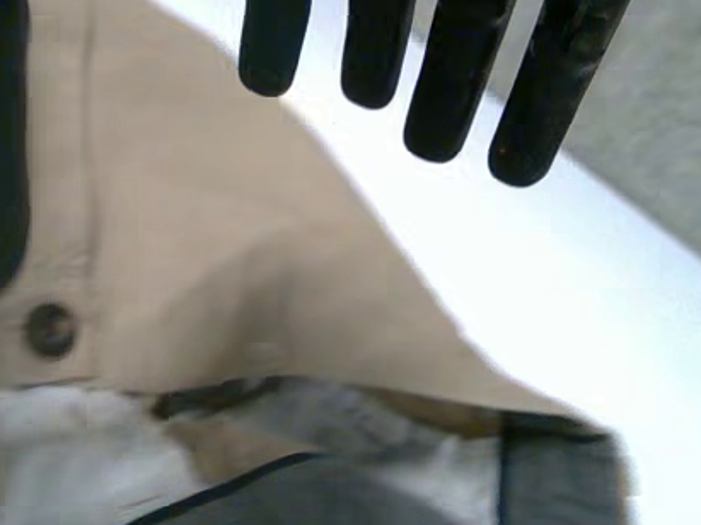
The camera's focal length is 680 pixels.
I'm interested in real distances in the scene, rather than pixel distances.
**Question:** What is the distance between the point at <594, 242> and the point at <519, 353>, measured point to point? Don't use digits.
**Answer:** Seventeen centimetres

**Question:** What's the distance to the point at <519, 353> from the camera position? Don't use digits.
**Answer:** Forty-four centimetres

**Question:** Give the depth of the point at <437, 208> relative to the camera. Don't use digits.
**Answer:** Forty-nine centimetres

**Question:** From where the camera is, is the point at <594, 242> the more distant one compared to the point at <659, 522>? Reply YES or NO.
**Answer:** YES

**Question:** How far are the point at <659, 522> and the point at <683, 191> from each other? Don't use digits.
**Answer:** Thirty-three centimetres

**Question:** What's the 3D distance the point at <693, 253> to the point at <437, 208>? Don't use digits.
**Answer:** Twenty-eight centimetres

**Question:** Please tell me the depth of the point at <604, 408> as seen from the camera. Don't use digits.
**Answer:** Forty-four centimetres

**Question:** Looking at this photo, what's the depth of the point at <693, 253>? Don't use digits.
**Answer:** Sixty-three centimetres

